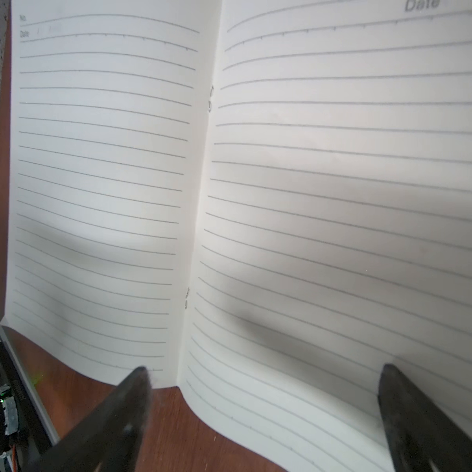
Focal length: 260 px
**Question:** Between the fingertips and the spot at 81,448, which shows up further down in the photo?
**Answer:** The spot at 81,448 is further down in the photo.

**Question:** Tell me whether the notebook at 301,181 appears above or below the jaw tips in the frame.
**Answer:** In the frame, the notebook at 301,181 is above the jaw tips.

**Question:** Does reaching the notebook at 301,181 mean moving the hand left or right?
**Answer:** Going by the photo, right.

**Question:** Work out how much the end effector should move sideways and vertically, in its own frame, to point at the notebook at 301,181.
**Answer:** Go 13 millimetres to the right and 56 millimetres up.

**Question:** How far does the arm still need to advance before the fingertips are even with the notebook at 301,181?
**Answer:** The notebook at 301,181: 45 millimetres.

